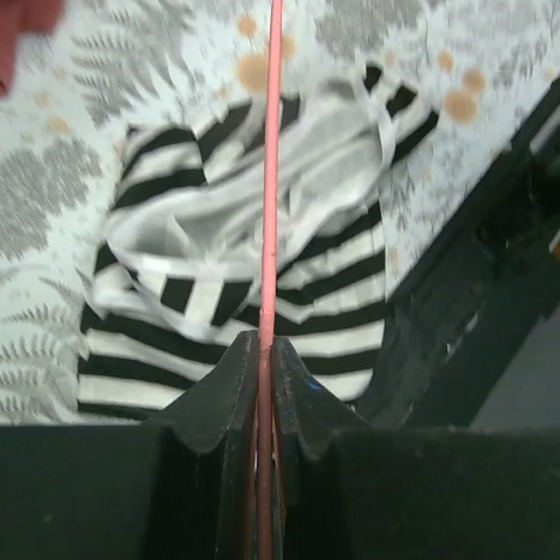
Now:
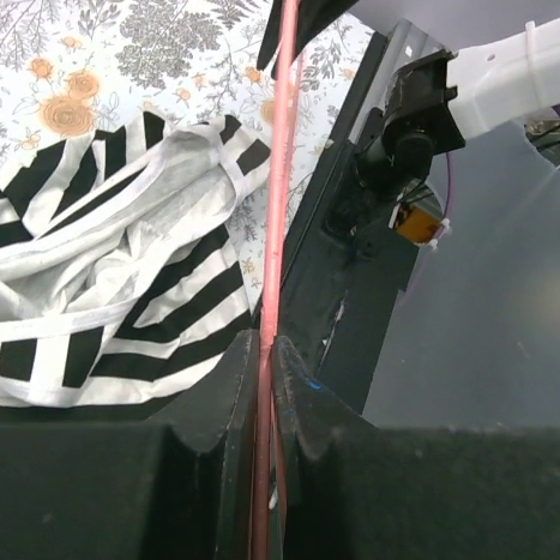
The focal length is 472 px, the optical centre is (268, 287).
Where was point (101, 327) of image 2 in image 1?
[250, 281]
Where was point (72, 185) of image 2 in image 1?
[253, 144]
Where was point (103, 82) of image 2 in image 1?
[299, 48]
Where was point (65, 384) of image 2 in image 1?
[212, 324]
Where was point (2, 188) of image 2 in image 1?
[197, 137]
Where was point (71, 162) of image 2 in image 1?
[255, 121]
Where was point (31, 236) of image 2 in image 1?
[207, 183]
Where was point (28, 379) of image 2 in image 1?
[183, 313]
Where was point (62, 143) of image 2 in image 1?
[250, 100]
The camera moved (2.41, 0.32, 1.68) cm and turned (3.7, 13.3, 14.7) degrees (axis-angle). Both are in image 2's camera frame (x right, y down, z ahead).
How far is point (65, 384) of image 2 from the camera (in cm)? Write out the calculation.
Same point in image 1: (212, 324)
Lens distortion: small
Corrected for the turn = (212, 324) rotated by (-3.7, -13.3, -14.7) degrees = (112, 386)
Shift in x = 112 - 65 = 47 px
Pixels from centre = 112 - 268 = -156 px
Depth = (focal length * move right - pixels from centre * move ahead) / shift = (472 * 2.41 - (-156) * 1.68) / 47 = (1137.52 - (-262.08)) / 47 = 1399.6 / 47 = 29.8 cm
